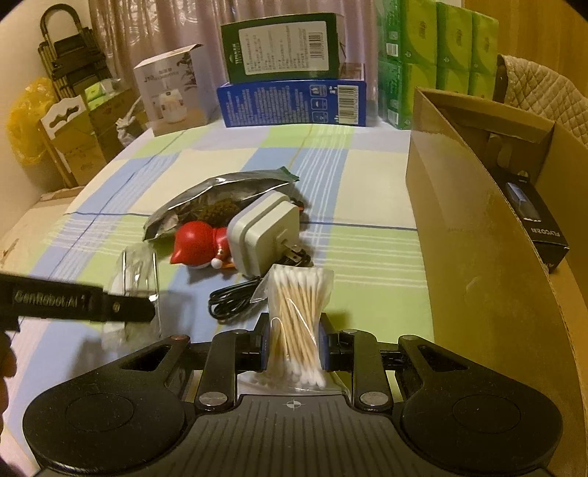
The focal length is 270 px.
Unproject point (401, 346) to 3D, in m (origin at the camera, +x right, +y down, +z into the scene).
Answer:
(0.036, 0.031, 0.084)

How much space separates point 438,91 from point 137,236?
39.7 centimetres

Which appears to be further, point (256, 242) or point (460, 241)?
point (256, 242)

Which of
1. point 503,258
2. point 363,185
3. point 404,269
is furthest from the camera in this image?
point 363,185

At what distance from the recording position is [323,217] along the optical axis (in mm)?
299

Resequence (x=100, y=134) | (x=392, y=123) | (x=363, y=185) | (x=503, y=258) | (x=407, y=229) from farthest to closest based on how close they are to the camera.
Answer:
1. (x=100, y=134)
2. (x=392, y=123)
3. (x=363, y=185)
4. (x=407, y=229)
5. (x=503, y=258)

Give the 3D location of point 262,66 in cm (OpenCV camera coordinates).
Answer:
(-5.3, -33.4, 40.5)

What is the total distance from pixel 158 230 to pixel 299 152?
9.60 inches

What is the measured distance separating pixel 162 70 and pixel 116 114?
81.9 centimetres

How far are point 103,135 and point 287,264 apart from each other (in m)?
1.18

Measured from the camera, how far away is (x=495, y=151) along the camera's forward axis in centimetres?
25.7

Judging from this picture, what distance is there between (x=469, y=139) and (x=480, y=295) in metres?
0.24

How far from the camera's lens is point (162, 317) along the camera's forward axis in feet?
0.75

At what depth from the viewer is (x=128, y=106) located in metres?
1.04

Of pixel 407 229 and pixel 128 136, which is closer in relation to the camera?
pixel 407 229

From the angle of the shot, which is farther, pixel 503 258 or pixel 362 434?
pixel 503 258

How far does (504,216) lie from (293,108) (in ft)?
1.48

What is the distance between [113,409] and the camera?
0.04 metres

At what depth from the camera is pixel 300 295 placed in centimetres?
14.4

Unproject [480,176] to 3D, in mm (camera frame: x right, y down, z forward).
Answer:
(98, -41, 116)

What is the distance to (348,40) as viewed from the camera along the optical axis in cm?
104.3

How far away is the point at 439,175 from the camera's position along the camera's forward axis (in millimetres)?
187

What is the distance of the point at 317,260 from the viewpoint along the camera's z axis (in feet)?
0.85
